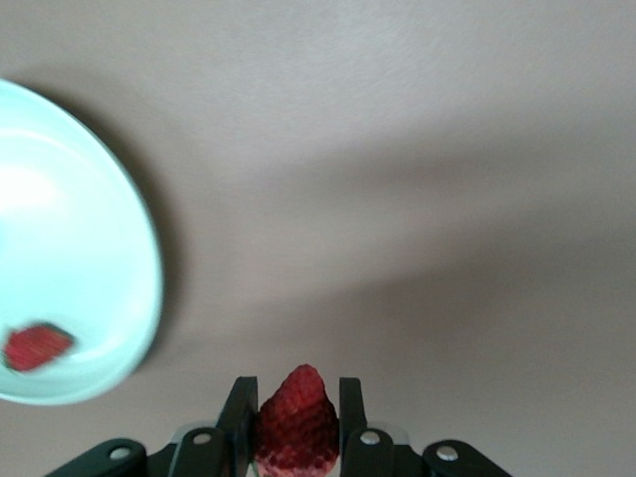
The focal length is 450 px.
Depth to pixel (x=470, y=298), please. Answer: 24.7 centimeters.
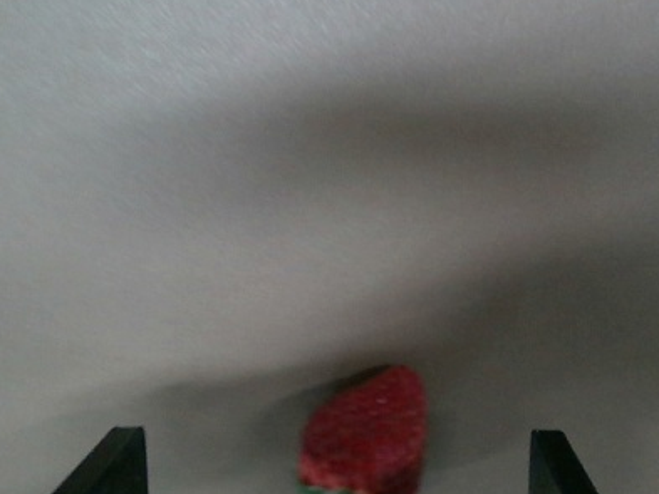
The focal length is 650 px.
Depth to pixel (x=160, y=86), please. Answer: 15.2 centimeters.
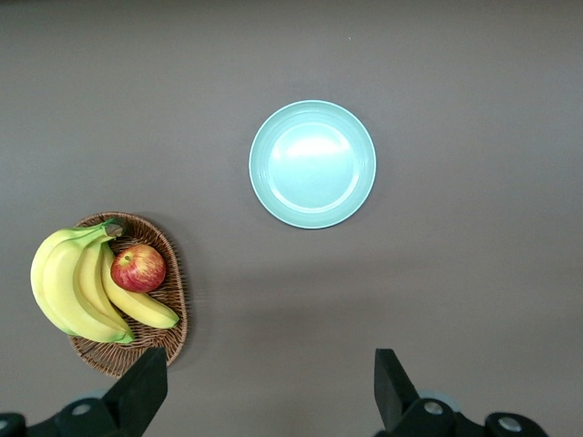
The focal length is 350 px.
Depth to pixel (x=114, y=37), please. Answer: 56.5 centimeters.
